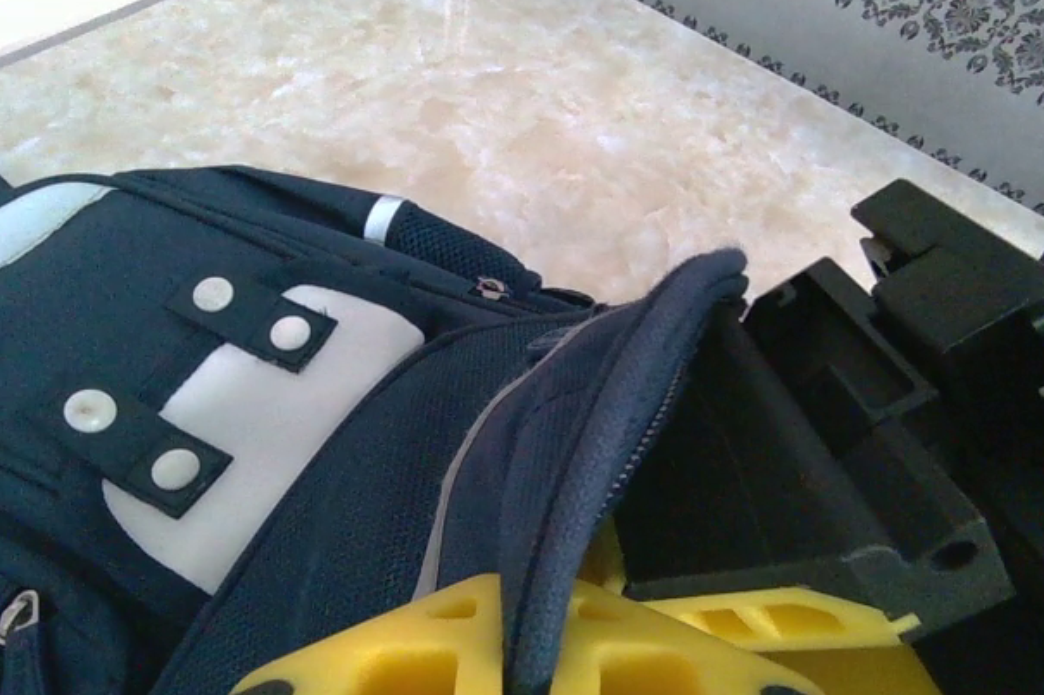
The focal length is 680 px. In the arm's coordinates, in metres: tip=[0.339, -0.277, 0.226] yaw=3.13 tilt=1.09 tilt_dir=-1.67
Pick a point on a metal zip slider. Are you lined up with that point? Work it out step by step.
Metal zip slider: at (23, 692)
Spot straight below the gripper: (525, 613)
Gap right in the image ≈ -0.111 m
Gap up in the image ≈ 0.006 m, ignoring height (the point only appears below the landing spot because of the viewpoint)
Image right, in the arm's axes = (cos(yaw), sin(yaw)) = (cos(3.13), sin(3.13)) = (-1.000, 0.012)
Image up, in the arm's axes = (-sin(yaw), cos(yaw)) = (-0.012, -1.000)
Move = gap right · image right + gap up · image up = -0.111 · (-1.000, 0.012) + 0.006 · (-0.012, -1.000) = (0.111, -0.007) m
Target = tip + move = (0.339, -0.277) + (0.111, -0.007) = (0.450, -0.284) m
Length of the move = √(0.111² + (-0.007)²) = 0.111 m
Lined up (within 0.02 m)? 0.111 ≥ 0.02, so no
